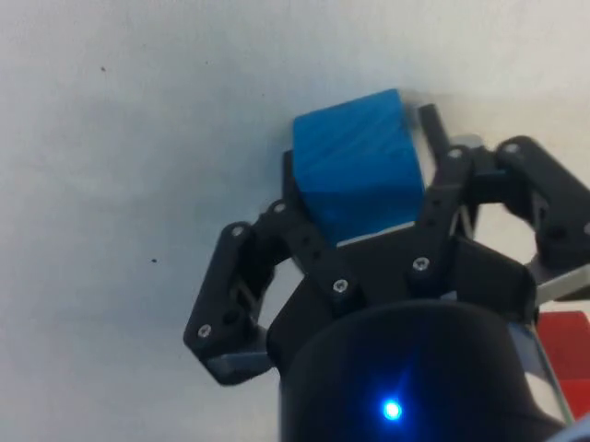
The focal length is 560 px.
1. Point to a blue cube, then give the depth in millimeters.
(355, 169), 215 mm
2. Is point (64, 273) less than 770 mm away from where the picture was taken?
Yes
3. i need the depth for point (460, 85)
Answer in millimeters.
Roughly 244 mm
